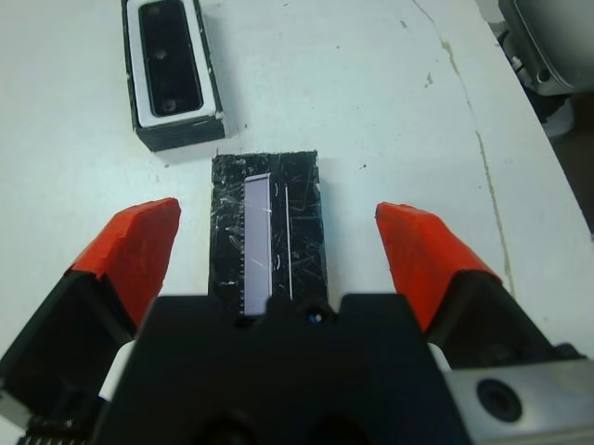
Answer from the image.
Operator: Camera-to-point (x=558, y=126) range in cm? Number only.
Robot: 24.7
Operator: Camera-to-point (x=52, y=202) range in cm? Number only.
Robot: 16.0
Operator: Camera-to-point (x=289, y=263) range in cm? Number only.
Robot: 12.4
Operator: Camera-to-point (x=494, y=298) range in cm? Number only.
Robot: 6.6
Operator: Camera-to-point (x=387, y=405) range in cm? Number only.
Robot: 4.2
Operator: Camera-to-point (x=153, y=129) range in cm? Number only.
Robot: 14.9
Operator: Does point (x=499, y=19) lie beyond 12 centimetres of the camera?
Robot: yes
